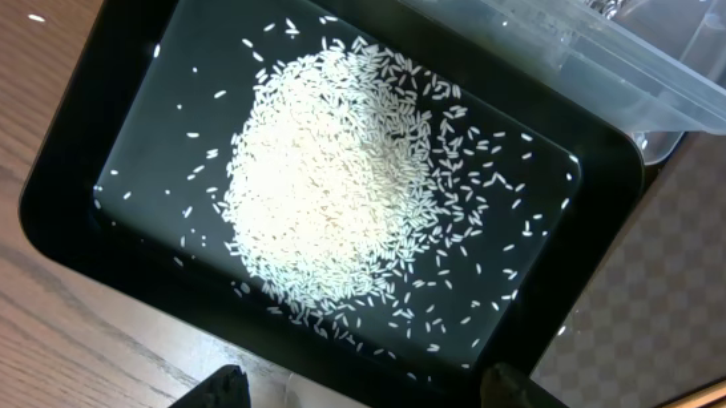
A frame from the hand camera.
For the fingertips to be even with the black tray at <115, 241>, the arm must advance 150 mm.
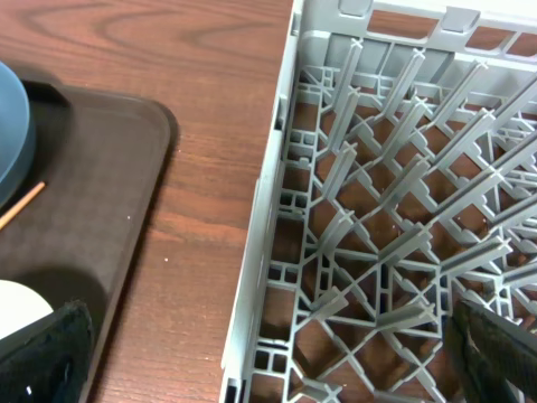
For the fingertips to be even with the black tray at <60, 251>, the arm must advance 192 mm.
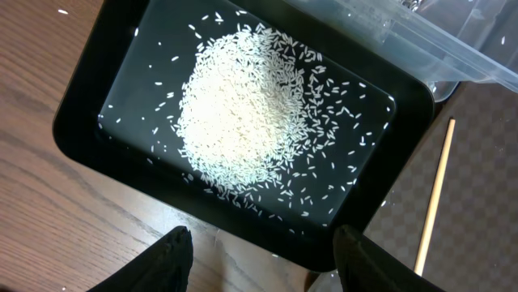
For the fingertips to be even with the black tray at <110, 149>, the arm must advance 149 mm.
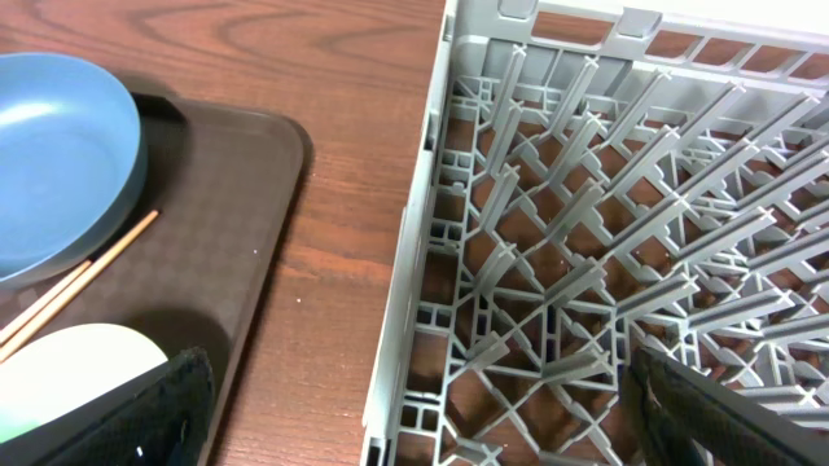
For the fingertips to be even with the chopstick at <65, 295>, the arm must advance 180 mm.
